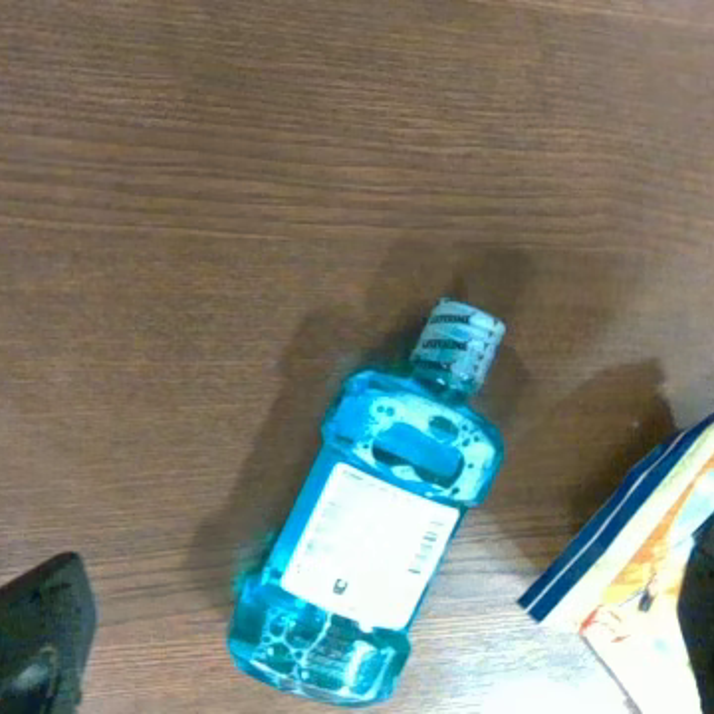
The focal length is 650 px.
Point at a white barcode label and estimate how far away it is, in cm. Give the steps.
Pixel: (377, 534)
Edges: (340, 614), (398, 488)
Apparent size = √((398 - 340)² + (614 - 488)²) = 139 px
Real size ≈ 5.7 cm
Depth = focal length × real size / apparent size = 650 × 5.7 / 139 = 26.7 cm
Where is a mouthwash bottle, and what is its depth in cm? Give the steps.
Pixel: (409, 459)
Edges: (313, 468), (452, 534)
Apparent size = √((452 - 313)² + (534 - 468)²) = 154 px
Real size ≈ 6.4 cm
Depth = focal length × real size / apparent size = 650 × 6.4 / 154 = 27.0 cm
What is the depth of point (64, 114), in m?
0.249
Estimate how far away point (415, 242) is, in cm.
28.8
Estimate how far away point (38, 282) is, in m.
0.253
